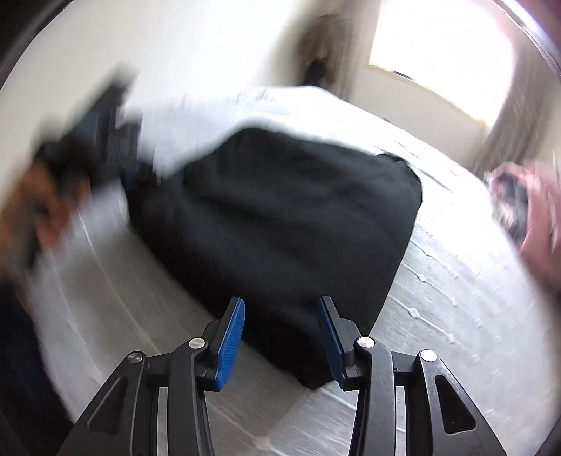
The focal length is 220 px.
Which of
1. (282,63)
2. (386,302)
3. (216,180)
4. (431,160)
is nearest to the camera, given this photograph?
(386,302)

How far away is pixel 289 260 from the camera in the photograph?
7.58 inches

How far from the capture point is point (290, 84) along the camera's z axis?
1891 millimetres

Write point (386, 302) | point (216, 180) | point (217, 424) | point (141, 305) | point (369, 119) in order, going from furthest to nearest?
point (369, 119) → point (216, 180) → point (386, 302) → point (141, 305) → point (217, 424)

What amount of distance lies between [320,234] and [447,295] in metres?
0.206

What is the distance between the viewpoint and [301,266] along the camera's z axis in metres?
0.190

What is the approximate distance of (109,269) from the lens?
177 mm

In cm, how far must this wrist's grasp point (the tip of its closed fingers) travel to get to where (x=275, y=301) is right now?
3.2

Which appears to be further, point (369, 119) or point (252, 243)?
point (369, 119)

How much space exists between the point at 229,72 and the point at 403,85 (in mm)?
1714

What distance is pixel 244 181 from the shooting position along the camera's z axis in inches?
10.64

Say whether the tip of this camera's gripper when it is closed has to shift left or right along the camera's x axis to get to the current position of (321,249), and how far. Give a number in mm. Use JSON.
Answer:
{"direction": "right", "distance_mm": 37}

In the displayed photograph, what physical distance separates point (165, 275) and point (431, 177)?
0.837 meters

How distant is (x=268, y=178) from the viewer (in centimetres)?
28.1

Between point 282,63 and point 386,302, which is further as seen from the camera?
point 282,63

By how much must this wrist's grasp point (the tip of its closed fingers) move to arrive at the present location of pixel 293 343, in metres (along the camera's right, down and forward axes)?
(0.008, 0.033, 0.015)

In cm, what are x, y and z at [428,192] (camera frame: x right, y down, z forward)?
(43.0, -15.6, 51.3)

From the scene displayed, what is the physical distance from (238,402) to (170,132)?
2.025ft

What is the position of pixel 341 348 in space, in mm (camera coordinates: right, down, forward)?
(22, 37, 71)

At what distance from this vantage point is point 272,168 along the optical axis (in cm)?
29.6

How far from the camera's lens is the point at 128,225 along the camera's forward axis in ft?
0.729

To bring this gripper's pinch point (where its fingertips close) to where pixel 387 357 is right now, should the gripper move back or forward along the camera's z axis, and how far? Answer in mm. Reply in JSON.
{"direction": "back", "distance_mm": 68}

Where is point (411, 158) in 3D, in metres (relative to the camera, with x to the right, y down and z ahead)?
(0.521, -0.349, 0.707)

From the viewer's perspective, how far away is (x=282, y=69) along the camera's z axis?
1.661 meters

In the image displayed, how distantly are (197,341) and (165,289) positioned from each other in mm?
132

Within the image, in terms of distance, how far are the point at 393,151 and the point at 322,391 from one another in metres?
0.848

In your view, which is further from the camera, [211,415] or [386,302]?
[386,302]
